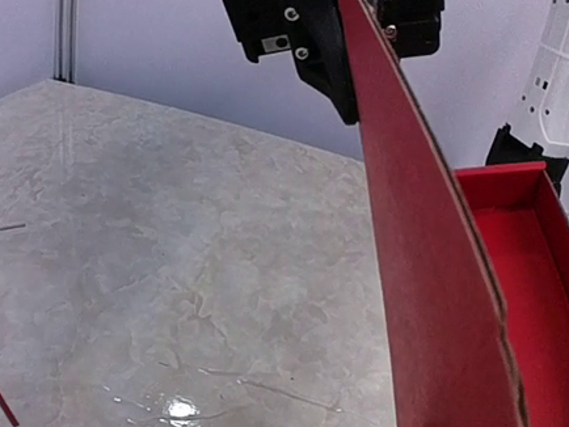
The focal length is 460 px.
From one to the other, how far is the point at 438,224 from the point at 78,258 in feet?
1.22

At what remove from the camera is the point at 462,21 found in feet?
2.00

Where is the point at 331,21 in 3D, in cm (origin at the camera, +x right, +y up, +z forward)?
(1.7, 6.9, 15.6)

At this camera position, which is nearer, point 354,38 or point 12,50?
point 354,38

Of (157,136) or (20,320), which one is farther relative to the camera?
(157,136)

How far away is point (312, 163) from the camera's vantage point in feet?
2.08

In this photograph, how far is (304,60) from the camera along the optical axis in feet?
0.65

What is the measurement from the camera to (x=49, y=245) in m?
0.39

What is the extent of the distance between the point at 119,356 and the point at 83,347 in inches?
1.13

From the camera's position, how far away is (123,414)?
0.27 meters

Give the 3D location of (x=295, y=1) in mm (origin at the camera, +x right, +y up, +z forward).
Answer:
(5, 81, 166)

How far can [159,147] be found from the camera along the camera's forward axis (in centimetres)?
58.5

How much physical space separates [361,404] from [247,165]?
353 millimetres

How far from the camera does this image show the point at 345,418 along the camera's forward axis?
30.2 centimetres

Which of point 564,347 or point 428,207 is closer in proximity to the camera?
point 428,207

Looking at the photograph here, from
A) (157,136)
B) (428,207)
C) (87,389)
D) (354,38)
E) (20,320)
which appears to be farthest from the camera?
(157,136)

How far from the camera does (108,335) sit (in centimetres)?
31.9

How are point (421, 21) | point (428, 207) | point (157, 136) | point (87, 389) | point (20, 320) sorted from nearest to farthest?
1. point (428, 207)
2. point (421, 21)
3. point (87, 389)
4. point (20, 320)
5. point (157, 136)

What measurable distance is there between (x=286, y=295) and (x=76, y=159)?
1.040 ft

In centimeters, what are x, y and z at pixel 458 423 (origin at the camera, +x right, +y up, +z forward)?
(2.9, -3.4, 6.8)

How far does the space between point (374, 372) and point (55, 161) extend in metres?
0.43

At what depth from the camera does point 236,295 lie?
0.39m

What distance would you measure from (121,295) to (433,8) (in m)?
0.30
